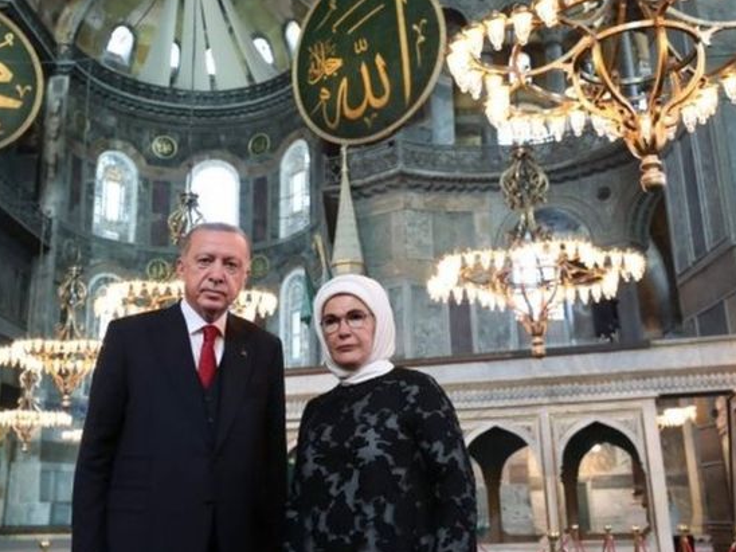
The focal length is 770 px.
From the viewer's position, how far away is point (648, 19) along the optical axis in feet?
16.9

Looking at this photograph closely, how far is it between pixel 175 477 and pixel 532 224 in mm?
7172

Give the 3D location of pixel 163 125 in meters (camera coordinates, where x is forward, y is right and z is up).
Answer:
(20.62, -5.56, 4.08)

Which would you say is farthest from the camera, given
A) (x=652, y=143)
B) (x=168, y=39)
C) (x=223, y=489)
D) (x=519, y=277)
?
(x=168, y=39)

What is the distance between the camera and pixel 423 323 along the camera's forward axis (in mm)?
13288

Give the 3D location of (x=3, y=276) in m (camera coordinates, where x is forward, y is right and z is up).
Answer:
(15.23, -7.41, 0.00)

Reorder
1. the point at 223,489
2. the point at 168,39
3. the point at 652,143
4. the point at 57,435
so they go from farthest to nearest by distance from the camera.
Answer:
the point at 168,39 > the point at 57,435 > the point at 652,143 > the point at 223,489

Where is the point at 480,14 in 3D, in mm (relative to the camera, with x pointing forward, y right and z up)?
(14841, 2114, 4971)

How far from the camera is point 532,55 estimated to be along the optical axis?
16.1 meters

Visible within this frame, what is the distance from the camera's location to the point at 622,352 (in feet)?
23.9

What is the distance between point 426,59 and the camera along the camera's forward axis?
11.5 m

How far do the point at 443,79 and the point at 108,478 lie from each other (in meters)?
14.1

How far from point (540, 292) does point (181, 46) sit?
16.0 m

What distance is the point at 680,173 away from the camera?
428 inches

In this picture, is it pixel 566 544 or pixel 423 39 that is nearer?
pixel 566 544

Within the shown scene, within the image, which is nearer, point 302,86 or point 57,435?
point 302,86

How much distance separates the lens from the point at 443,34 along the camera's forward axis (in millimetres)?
11370

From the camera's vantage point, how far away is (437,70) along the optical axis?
1131cm

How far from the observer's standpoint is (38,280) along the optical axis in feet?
54.6

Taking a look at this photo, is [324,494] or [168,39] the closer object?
[324,494]

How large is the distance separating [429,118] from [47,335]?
9158 mm

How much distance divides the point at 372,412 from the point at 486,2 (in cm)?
1445

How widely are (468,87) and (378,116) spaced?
19.0ft
